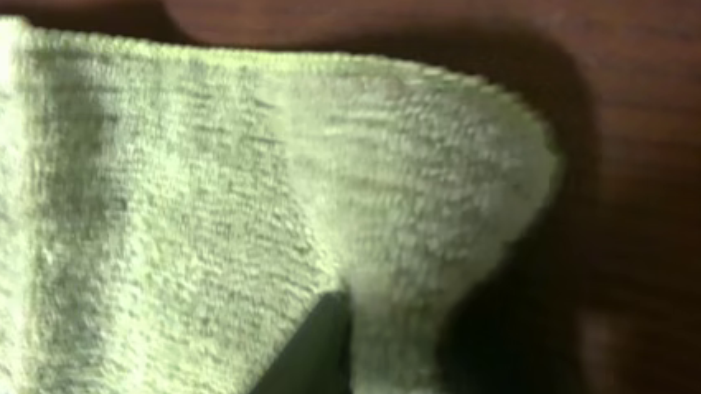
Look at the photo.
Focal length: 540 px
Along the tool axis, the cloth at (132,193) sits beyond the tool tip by 0.05 m.
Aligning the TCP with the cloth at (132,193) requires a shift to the left.
